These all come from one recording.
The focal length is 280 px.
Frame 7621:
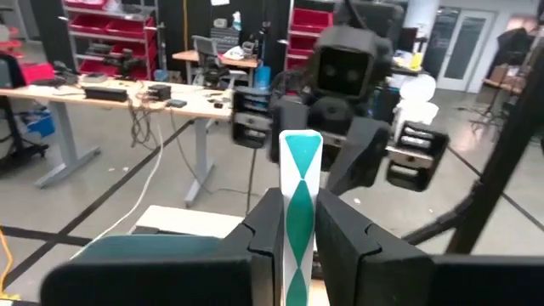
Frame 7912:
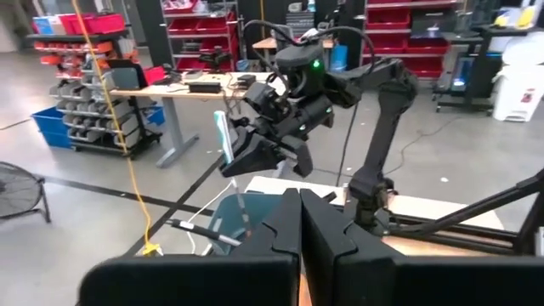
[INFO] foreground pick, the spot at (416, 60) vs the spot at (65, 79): spot at (65, 79)
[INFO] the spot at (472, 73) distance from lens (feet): 10.9
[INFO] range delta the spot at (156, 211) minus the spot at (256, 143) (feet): 6.0
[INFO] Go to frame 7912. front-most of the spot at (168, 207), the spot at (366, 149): spot at (168, 207)
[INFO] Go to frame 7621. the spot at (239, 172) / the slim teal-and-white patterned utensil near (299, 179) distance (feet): 8.8
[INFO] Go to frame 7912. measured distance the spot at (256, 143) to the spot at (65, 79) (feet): 11.0
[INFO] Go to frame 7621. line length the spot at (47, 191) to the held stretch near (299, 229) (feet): 9.2
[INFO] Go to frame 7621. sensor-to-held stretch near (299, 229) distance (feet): 0.3
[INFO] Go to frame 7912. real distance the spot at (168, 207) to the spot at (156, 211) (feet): 0.3
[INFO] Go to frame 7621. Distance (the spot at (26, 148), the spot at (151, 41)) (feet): 8.6
